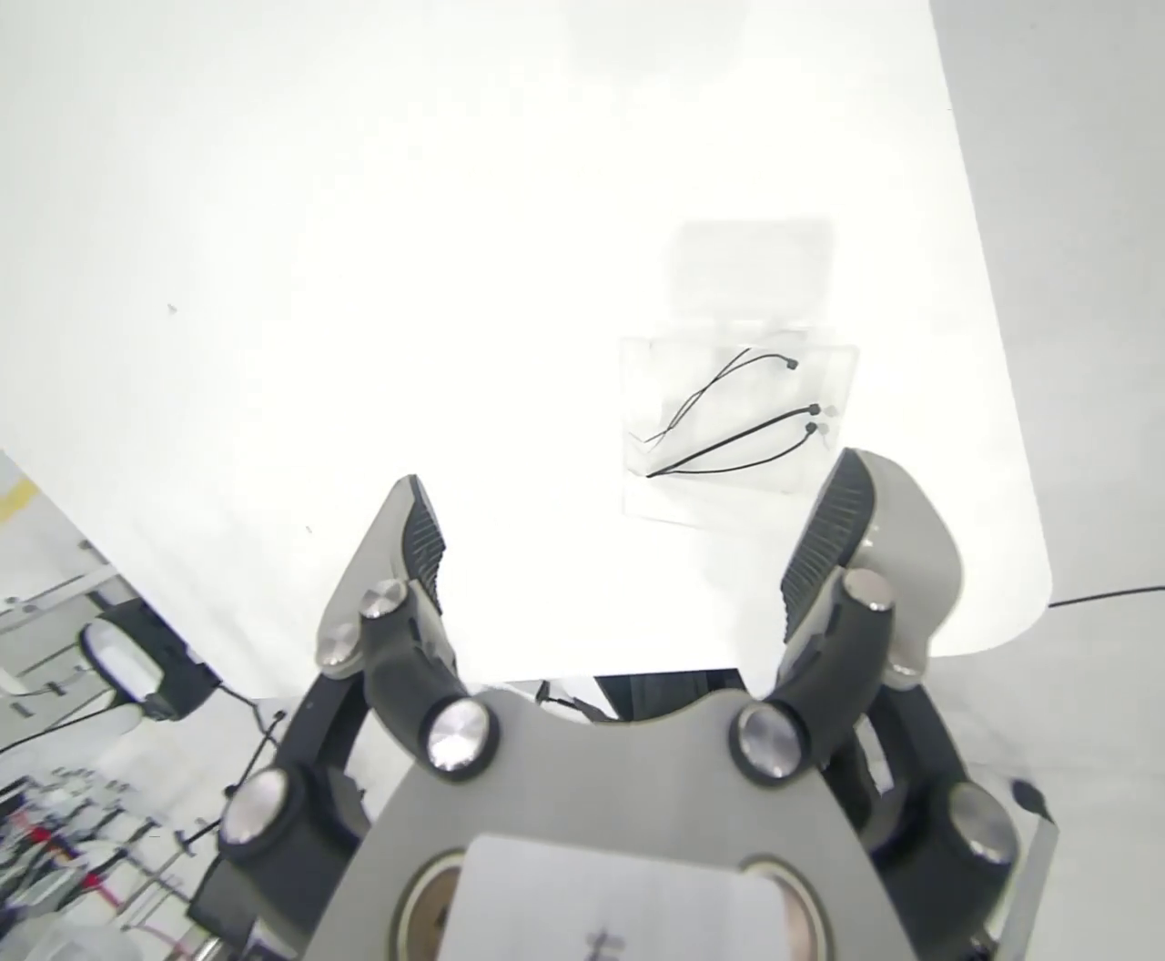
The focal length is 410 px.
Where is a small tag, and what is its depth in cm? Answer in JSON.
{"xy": [528, 899], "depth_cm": 4.3}
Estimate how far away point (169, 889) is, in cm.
344.6
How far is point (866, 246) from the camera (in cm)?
17.1
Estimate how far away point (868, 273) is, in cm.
17.4
